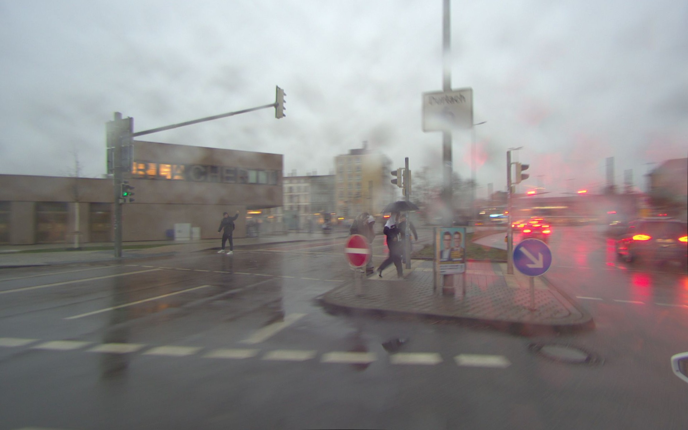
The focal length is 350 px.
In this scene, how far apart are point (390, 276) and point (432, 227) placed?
1422 millimetres

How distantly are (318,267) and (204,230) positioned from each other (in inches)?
1018

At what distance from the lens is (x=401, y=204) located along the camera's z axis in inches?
261

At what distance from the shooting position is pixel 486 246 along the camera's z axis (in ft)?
19.4

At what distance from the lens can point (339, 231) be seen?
670cm

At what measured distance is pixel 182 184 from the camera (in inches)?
1138

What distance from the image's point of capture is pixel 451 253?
263 inches

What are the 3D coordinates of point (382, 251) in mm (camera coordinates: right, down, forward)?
(647, 585, 6436)

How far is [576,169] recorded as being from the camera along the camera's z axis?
17.6ft

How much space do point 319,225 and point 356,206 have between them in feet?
2.53

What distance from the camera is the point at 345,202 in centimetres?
672

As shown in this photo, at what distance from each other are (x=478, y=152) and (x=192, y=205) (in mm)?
27238

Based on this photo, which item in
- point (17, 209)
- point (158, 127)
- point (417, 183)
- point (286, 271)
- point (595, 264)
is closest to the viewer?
point (595, 264)

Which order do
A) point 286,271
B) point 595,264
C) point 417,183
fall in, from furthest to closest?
point 417,183 → point 286,271 → point 595,264

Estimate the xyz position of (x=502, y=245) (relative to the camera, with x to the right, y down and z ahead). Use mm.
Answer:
(2572, 437, 5809)

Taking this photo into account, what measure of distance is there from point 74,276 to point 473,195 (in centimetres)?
924

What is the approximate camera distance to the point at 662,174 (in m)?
29.9

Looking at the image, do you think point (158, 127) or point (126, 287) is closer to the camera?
point (158, 127)

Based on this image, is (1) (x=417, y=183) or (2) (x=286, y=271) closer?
(2) (x=286, y=271)

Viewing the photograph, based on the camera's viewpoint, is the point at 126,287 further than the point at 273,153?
No

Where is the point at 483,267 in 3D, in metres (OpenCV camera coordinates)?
(2.29, 0.80, 5.90)

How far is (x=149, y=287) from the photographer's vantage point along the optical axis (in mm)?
27618

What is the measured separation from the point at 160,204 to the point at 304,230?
25631 millimetres
